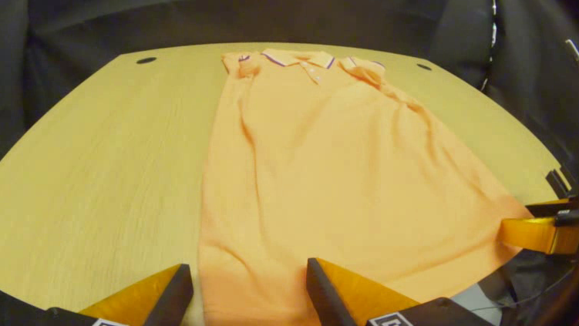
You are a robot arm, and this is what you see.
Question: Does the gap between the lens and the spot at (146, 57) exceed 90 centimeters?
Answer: Nope.

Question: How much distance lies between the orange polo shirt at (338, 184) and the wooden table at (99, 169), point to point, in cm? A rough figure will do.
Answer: It comes to 26 centimeters.

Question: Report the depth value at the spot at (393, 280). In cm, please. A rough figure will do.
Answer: The depth is 17 centimeters.

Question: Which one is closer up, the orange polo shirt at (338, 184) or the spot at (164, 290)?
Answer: The spot at (164, 290), I think.

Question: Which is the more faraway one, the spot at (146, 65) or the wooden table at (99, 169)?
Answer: That would be the spot at (146, 65).

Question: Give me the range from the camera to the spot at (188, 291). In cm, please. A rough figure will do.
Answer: It's roughly 12 centimeters from the lens.

